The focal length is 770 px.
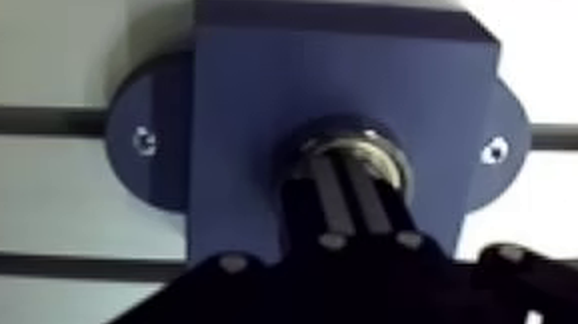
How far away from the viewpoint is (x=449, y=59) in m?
0.183

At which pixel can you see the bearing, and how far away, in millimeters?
[359,147], 184 millimeters

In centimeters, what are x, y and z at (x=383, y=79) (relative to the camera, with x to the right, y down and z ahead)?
(2.3, -2.0, 18.3)

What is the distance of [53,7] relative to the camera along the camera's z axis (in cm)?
19.0

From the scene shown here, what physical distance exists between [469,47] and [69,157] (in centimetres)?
11.3

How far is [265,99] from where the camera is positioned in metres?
0.182

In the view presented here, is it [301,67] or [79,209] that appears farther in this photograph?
[79,209]

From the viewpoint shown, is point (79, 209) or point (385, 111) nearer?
point (385, 111)

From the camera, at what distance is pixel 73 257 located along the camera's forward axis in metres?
0.227

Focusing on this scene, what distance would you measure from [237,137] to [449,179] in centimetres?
5.7

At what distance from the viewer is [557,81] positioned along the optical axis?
218 mm

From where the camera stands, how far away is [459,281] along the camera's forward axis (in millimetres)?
126

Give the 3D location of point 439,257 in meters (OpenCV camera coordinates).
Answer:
(0.027, 0.017, 0.137)

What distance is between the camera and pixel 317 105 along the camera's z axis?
0.603 ft

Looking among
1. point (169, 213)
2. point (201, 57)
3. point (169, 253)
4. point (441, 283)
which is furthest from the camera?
point (169, 253)

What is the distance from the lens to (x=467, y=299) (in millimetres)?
116

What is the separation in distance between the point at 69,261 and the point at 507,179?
0.136 metres
